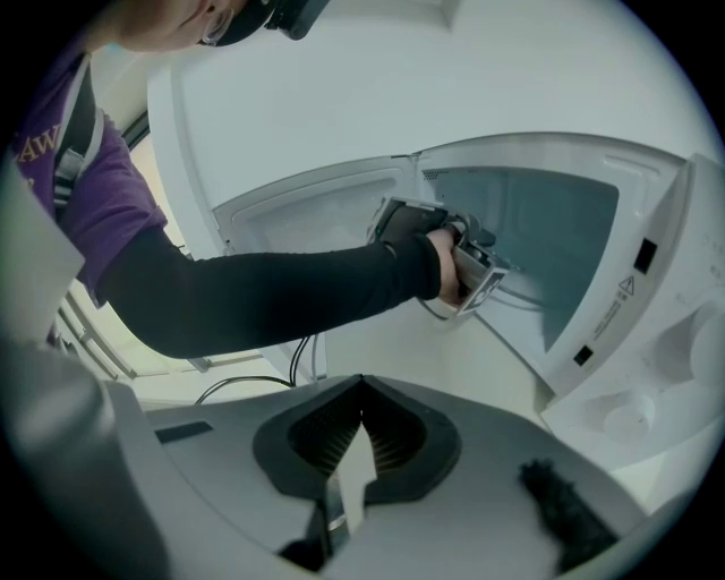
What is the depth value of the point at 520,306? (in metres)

0.208m from the camera.

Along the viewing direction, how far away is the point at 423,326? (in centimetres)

Estimated at 27.3cm.

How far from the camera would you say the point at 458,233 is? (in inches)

Maybe 6.2in.

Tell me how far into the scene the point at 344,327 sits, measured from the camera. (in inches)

About 12.0in.

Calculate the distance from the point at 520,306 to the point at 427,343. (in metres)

That's roughly 0.158m.

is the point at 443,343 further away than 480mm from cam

No

